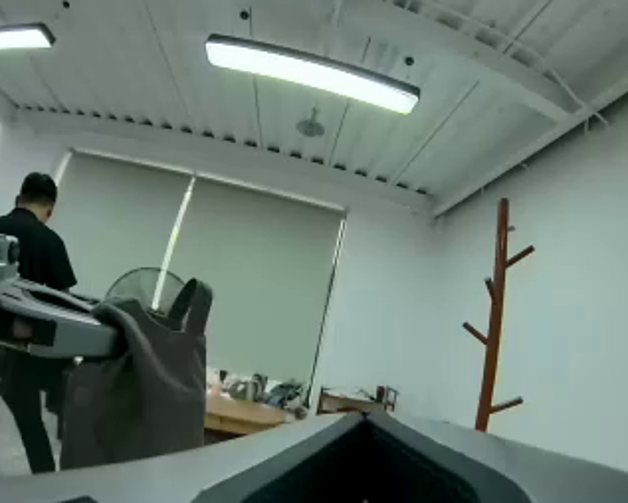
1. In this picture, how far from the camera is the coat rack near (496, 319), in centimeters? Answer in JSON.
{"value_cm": 66.6}
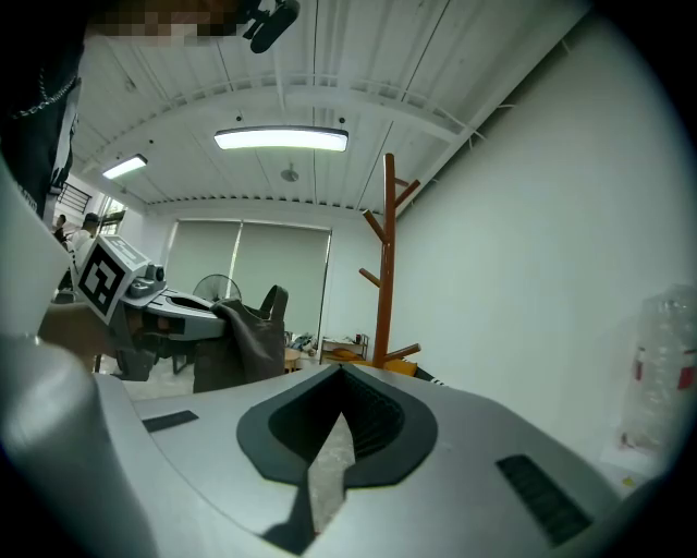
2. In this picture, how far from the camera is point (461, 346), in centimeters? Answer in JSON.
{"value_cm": 109.1}
